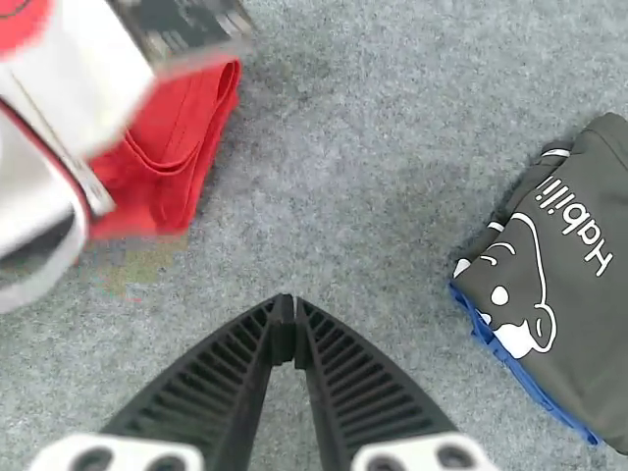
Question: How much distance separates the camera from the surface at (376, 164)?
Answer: 294 millimeters

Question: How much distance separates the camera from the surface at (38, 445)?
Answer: 245 millimeters

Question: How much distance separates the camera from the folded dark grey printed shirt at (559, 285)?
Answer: 271 millimeters

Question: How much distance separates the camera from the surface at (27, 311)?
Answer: 250 millimeters

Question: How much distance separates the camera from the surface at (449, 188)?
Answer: 303 millimeters

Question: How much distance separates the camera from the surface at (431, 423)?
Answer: 84 millimeters

